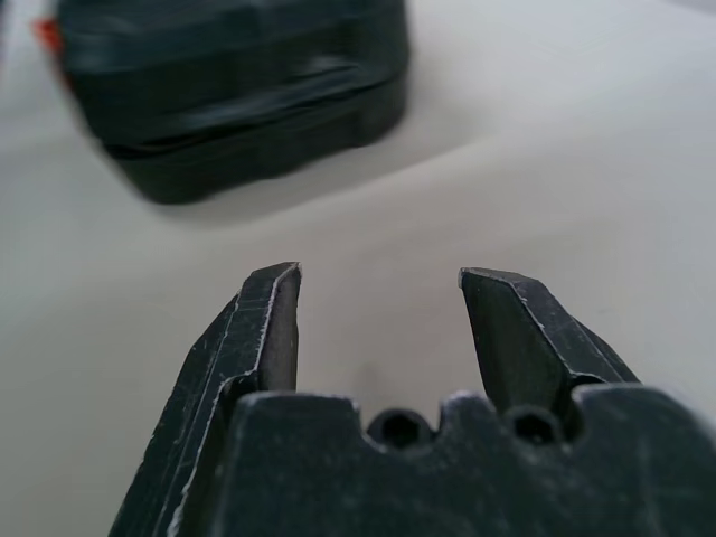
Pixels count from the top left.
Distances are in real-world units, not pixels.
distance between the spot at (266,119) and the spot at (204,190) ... 1.7 in
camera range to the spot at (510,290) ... 3.1 in
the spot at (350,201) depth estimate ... 7.0 in
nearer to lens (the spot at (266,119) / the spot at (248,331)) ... the spot at (248,331)
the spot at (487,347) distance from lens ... 3.5 in
